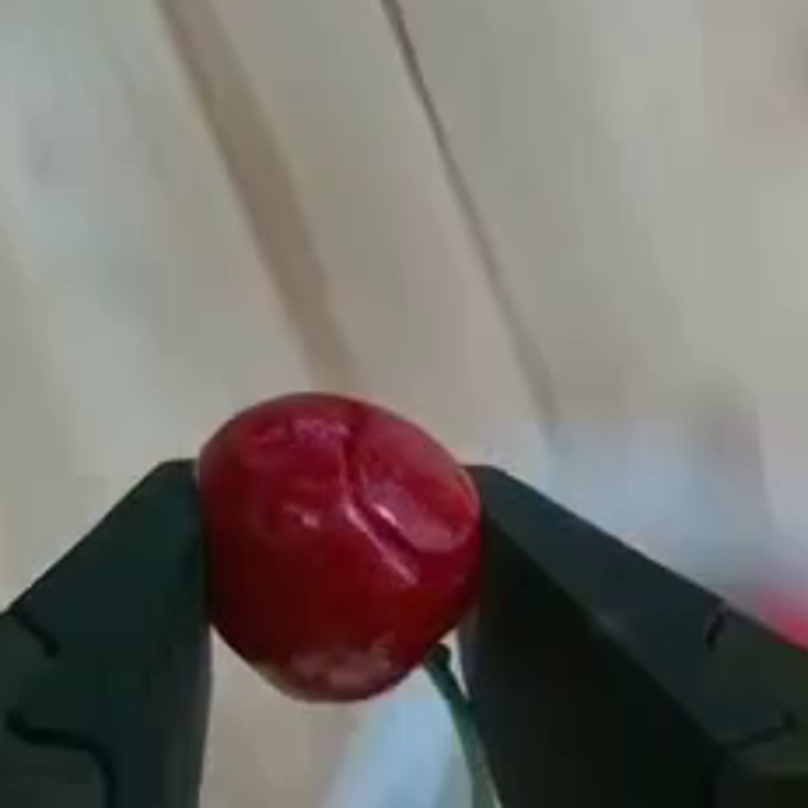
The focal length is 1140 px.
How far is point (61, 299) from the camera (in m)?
0.244
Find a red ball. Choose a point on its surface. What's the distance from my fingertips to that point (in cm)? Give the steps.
Where the fingertips would meet: at (364, 518), depth: about 10.9 cm
Red ball: at (337, 494), depth: about 9.0 cm
Forward = object depth - fingertip depth = 9.0 - 10.9 = -1.9 cm
Right of the fingertips: about -0.4 cm
Down from the fingertips: about -0.5 cm
Straight-line distance = sqrt(forward^2 + right^2 + down^2) = sqrt((-1.9)^2 + (-0.4)^2 + (-0.5)^2) = 2.0 cm
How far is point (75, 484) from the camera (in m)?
0.250
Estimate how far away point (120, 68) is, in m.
0.238
